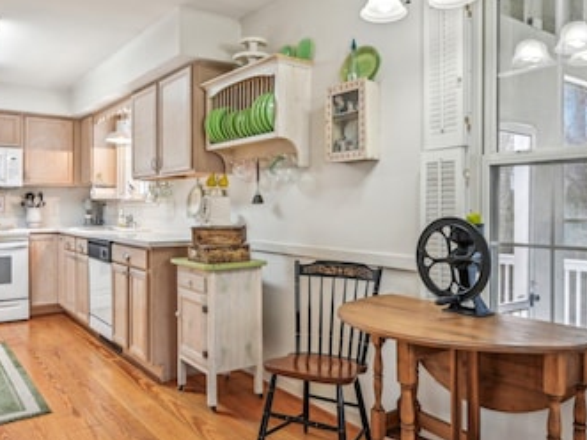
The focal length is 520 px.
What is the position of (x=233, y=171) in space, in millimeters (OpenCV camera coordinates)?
(-461, -377, 3828)

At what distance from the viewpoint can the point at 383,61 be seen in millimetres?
2664

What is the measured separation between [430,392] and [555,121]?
1348 millimetres

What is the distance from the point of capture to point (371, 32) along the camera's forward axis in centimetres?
271

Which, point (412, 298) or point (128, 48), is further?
point (128, 48)

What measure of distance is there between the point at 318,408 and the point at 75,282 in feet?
9.67

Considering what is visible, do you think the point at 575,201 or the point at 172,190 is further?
the point at 172,190

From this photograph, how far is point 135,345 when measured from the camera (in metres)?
3.67

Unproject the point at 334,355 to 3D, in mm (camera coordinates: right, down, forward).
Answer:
(205, 703, 2814)

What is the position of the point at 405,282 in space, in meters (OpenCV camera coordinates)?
(0.53, 0.29, 2.59)

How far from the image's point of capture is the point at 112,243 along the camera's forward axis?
13.2 feet

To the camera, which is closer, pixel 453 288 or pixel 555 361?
pixel 555 361

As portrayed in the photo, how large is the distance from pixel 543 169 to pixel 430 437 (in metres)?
1.33

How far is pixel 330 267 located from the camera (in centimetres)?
272

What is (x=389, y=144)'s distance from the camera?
2.65 m

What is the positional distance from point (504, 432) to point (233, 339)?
60.0 inches

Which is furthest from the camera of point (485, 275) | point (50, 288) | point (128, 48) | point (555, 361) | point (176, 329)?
point (50, 288)

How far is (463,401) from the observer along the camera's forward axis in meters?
2.39

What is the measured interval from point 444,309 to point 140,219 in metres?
3.90

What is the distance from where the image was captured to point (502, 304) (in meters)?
2.31

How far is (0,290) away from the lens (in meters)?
5.01

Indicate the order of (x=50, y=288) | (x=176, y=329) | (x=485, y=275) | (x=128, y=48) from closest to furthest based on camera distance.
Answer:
(x=485, y=275), (x=176, y=329), (x=128, y=48), (x=50, y=288)

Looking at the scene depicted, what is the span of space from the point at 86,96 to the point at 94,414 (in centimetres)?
346
